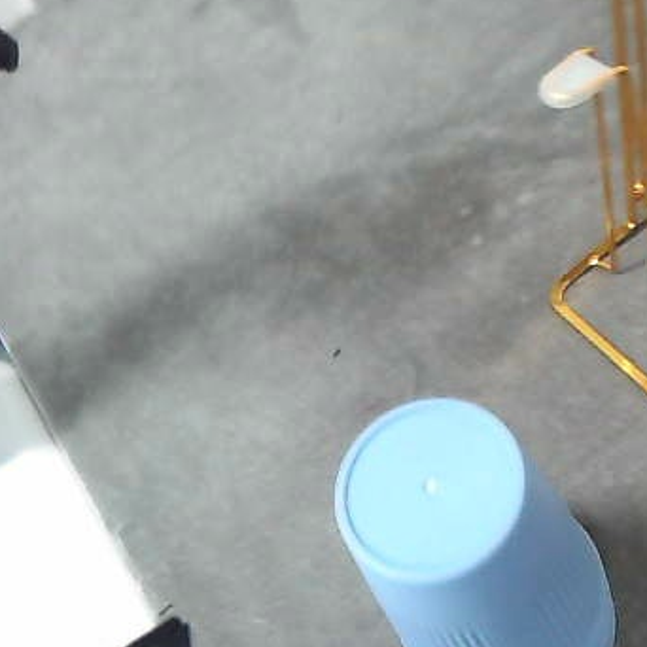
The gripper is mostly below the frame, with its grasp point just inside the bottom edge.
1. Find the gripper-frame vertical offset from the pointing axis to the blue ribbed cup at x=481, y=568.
down by 46 millimeters
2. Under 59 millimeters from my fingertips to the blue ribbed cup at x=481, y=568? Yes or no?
no
